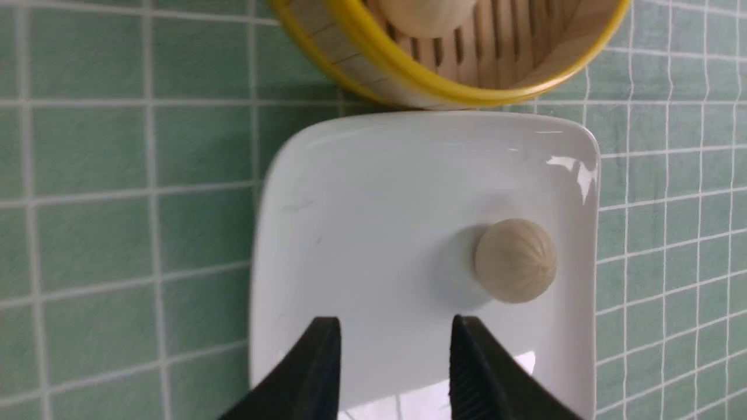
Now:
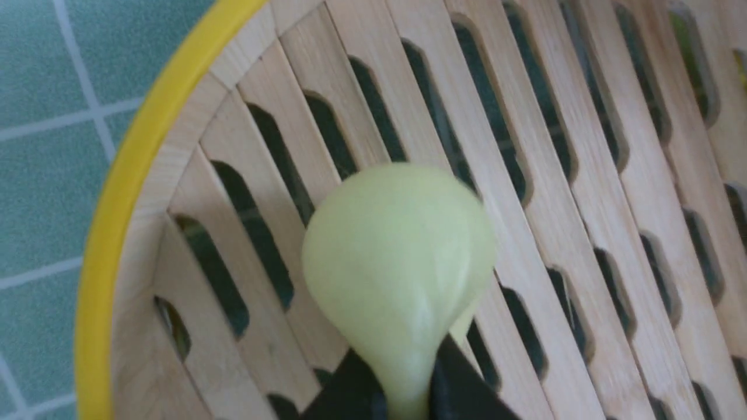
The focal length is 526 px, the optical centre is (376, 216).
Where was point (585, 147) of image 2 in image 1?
out of view
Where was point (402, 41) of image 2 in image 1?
out of view
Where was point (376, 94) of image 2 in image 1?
out of view
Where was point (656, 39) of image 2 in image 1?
out of view
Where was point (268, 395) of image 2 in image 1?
out of view
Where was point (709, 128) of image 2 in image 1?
out of view
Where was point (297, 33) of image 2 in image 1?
out of view
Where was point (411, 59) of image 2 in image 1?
out of view
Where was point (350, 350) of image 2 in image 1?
on the gripper
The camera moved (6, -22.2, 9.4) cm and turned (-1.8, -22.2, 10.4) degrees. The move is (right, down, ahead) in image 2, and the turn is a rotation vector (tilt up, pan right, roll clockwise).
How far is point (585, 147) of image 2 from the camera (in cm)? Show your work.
Same point in image 1: out of view, so can't triangulate
Estimated depth ≈ 14.6 cm
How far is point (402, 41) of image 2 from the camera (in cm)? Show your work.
Same point in image 1: out of view, so can't triangulate
Estimated depth ≈ 13.7 cm
